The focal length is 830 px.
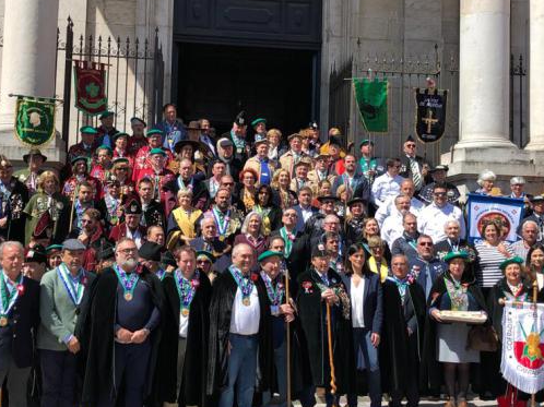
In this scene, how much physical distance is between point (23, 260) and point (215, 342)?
75.4 inches

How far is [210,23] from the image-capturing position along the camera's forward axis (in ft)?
54.3

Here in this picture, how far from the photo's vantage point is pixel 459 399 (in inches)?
339

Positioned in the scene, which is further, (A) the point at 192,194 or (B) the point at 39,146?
(B) the point at 39,146

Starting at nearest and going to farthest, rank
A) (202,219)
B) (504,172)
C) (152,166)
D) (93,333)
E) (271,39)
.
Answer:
(93,333) < (202,219) < (152,166) < (504,172) < (271,39)

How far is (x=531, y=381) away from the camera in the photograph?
832cm

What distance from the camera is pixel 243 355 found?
7.90 meters

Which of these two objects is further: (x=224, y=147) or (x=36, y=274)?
(x=224, y=147)

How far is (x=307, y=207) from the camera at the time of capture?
34.0ft

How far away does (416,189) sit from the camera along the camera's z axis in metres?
12.6

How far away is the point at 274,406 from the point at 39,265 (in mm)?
2946

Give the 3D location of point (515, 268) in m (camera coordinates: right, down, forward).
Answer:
(2.52, 0.68, 8.61)

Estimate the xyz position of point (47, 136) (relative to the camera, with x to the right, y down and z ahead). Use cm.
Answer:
(-331, -98, 1224)

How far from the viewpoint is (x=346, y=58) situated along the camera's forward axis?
16.4 meters

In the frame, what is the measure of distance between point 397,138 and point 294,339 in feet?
28.9

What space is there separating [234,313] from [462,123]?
7563 mm

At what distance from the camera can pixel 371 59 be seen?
652 inches

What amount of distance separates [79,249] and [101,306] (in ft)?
1.81

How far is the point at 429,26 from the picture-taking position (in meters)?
16.8

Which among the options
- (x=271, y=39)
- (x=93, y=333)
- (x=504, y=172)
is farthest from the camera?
(x=271, y=39)

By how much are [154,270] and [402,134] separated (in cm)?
941

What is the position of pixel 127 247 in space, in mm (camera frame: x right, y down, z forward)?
(-1291, 389, 7412)

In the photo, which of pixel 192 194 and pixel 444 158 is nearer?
pixel 192 194
